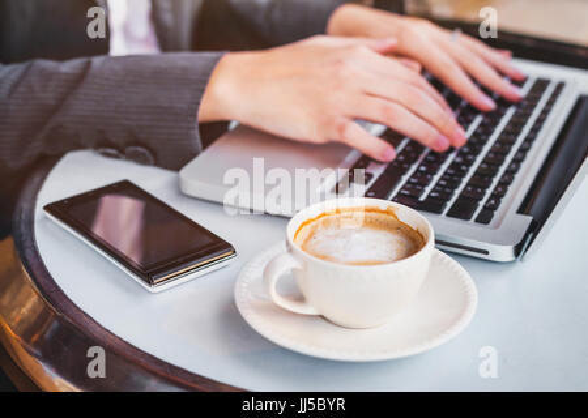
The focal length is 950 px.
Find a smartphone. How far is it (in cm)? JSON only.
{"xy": [141, 235], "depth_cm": 66.6}
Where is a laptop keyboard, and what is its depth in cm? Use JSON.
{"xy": [471, 163], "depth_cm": 76.3}
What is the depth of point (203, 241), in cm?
66.4
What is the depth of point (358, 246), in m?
0.595
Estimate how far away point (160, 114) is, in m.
0.823
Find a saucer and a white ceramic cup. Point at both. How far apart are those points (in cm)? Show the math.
Saucer: at (371, 342), depth ~ 57.2 cm
White ceramic cup: at (350, 280), depth ~ 55.9 cm
Difference across the image ~ 4.1 cm
Depth difference = 57.2 - 55.9 = 1.3 cm
Straight-line distance = sqrt(difference across the image**2 + depth difference**2) = sqrt(4.1**2 + 1.3**2) = 4.3 cm
